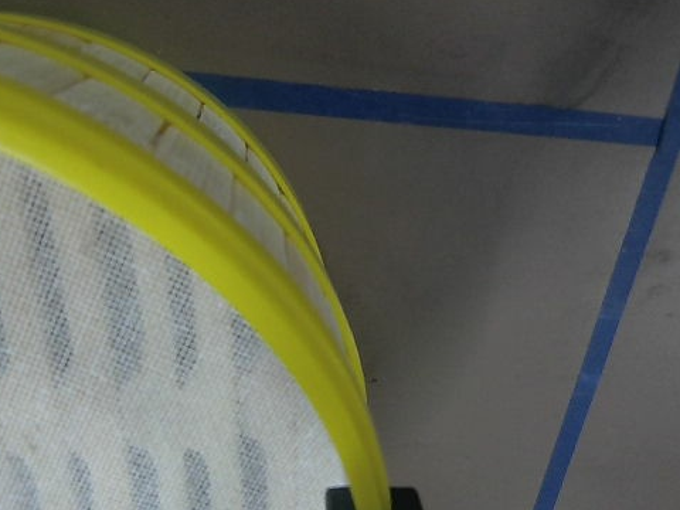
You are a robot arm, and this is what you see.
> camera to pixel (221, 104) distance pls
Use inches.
8.3
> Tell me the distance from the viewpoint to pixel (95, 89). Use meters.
0.126
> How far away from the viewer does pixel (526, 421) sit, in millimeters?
281
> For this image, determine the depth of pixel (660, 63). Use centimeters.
22.5
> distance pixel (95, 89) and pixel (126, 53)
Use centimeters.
7.5
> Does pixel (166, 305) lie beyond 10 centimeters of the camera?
Yes.
